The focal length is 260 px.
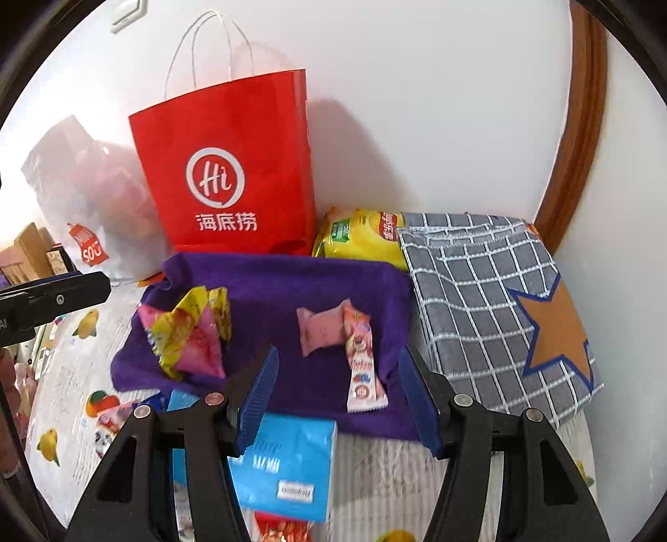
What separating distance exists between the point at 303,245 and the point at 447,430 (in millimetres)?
304

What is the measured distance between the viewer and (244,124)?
218mm

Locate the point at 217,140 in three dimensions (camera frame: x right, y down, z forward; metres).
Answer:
(-0.135, -0.160, 0.231)

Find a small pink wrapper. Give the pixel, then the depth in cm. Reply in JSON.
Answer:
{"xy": [321, 332], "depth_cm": 27.7}

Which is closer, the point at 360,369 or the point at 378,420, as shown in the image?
the point at 378,420

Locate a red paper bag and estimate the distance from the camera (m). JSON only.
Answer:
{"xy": [234, 167], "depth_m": 0.258}

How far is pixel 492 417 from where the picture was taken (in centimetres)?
6.6

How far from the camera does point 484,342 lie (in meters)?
0.258

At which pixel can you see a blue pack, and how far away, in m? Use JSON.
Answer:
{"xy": [292, 463], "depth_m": 0.153}

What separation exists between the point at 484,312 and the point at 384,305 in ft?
0.435

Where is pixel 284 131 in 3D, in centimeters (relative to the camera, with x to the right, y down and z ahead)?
(-5.5, -15.5, 22.5)

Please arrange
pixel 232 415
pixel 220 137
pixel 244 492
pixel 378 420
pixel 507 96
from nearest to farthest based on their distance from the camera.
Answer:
1. pixel 232 415
2. pixel 244 492
3. pixel 378 420
4. pixel 220 137
5. pixel 507 96

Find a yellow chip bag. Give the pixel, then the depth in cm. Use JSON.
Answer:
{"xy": [359, 238], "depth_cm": 36.0}

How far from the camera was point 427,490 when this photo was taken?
17.4 centimetres

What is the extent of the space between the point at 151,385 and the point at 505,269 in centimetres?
48.4

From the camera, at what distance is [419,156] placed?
1.184 feet

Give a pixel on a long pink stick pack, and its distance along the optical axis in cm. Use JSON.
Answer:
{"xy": [363, 363], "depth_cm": 24.7}

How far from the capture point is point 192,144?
0.232m

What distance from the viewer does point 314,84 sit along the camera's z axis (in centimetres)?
28.4

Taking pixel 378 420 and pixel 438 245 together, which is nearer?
pixel 378 420

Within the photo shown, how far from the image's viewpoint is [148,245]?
1.081 feet

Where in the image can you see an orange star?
(558, 329)

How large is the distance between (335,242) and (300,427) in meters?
0.248
